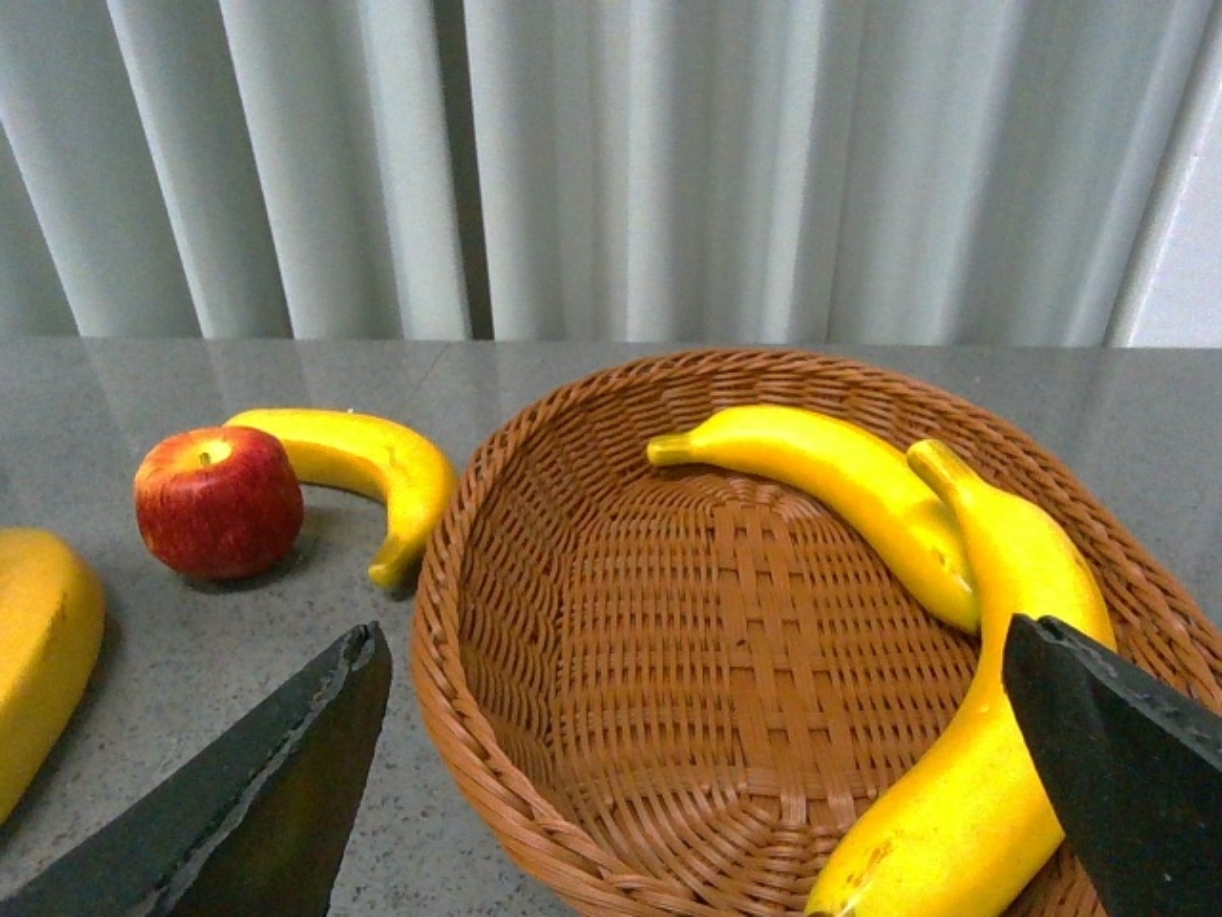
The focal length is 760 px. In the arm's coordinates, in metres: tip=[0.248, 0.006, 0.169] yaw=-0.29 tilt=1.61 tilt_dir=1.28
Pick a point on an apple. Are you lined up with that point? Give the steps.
Apple: at (218, 488)
Going straight down, the gripper lands: below the picture
Offset right in the picture ≈ -0.184 m
Offset up in the picture ≈ 0.211 m
Picture right, in the arm's axes = (cos(yaw), sin(yaw)) = (cos(-0.29), sin(-0.29)) = (0.958, -0.286)
Picture up, in the arm's axes = (-sin(yaw), cos(yaw)) = (0.286, 0.958)
Move = offset right × picture right + offset up × picture up = -0.184 × (0.958, -0.286) + 0.211 × (0.286, 0.958) = (-0.116, 0.255) m
Target = tip + move = (0.248, 0.006) + (-0.116, 0.255) = (0.132, 0.261) m
Distance to move = √((-0.116)² + 0.255²) = 0.280 m
Lined up (within 0.02 m)? 0.280 ≥ 0.02, so no
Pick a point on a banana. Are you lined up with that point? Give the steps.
Banana: at (371, 457)
Going straight down, the gripper lands: below the picture
Offset right in the picture ≈ -0.137 m
Offset up in the picture ≈ 0.273 m
Picture right, in the arm's axes = (cos(yaw), sin(yaw)) = (cos(-0.29), sin(-0.29)) = (0.958, -0.286)
Picture up, in the arm's axes = (-sin(yaw), cos(yaw)) = (0.286, 0.958)
Move = offset right × picture right + offset up × picture up = -0.137 × (0.958, -0.286) + 0.273 × (0.286, 0.958) = (-0.053, 0.301) m
Target = tip + move = (0.248, 0.006) + (-0.053, 0.301) = (0.195, 0.307) m
Distance to move = √((-0.053)² + 0.301²) = 0.306 m
Lined up (within 0.02 m)? 0.306 ≥ 0.02, so no
